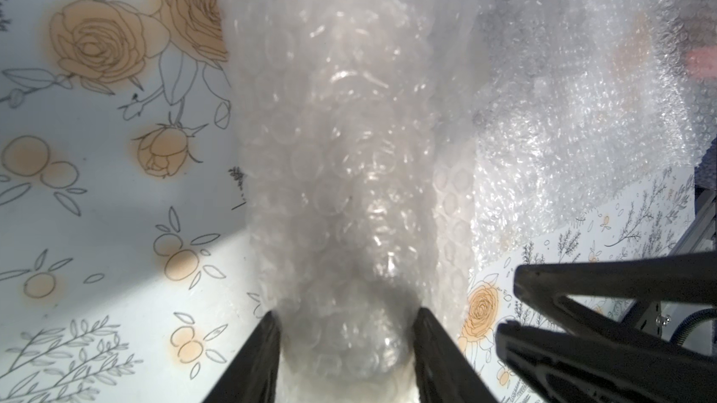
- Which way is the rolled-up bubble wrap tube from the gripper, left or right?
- Right.
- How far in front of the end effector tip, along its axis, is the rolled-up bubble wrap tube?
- Roughly 121 mm.
